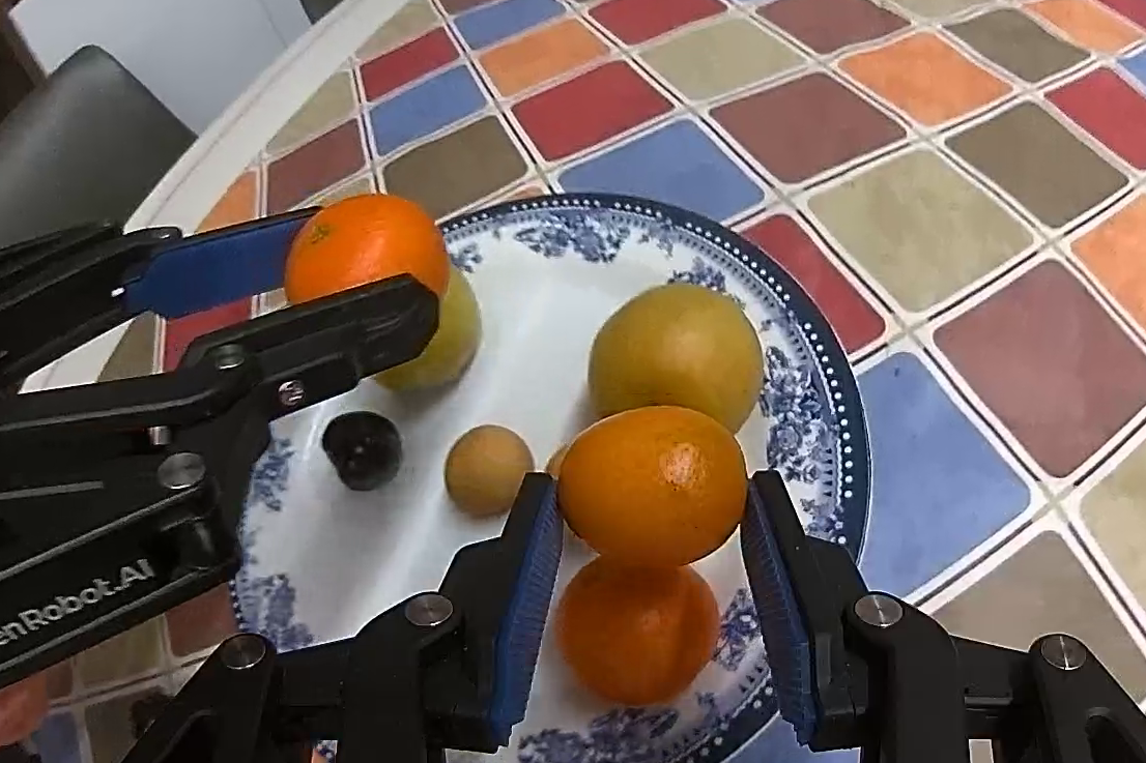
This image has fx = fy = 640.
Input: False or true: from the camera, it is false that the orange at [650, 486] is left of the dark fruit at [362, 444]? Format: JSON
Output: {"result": "true"}
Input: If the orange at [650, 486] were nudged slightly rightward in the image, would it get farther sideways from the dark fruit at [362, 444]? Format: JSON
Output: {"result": "yes"}
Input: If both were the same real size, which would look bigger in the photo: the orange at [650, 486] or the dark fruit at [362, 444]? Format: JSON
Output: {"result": "the orange"}
